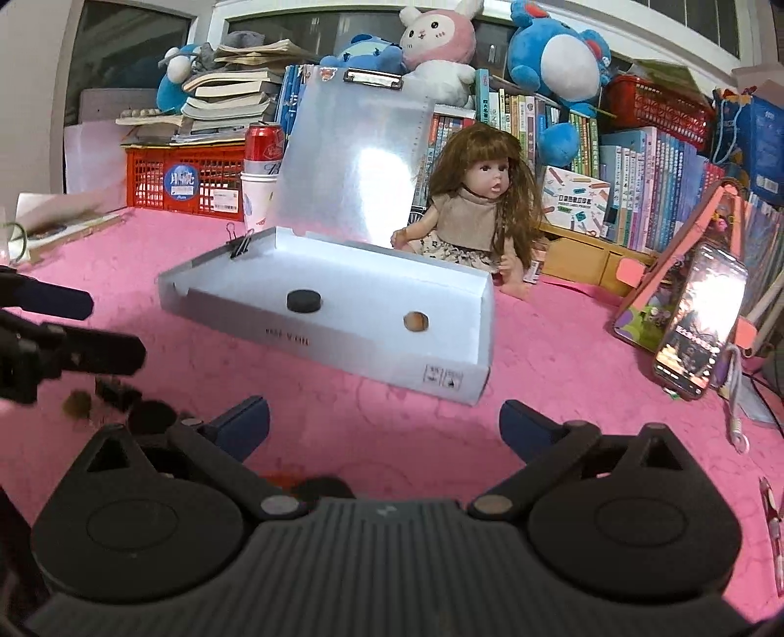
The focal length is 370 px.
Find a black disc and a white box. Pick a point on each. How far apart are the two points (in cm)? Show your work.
Black disc: pixel (303, 302), depth ≈ 34.1 cm
White box: pixel (368, 286), depth ≈ 41.9 cm
Difference in the image plane ≈ 6.1 cm
Depth difference = 41.9 − 34.1 = 7.8 cm
Total distance = √(difference in the image plane² + depth difference²) = √(6.1² + 7.8²) = 9.9 cm
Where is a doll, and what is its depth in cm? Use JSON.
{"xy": [483, 215], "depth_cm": 49.7}
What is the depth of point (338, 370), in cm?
27.2
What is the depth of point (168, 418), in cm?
18.0
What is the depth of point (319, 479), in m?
0.17
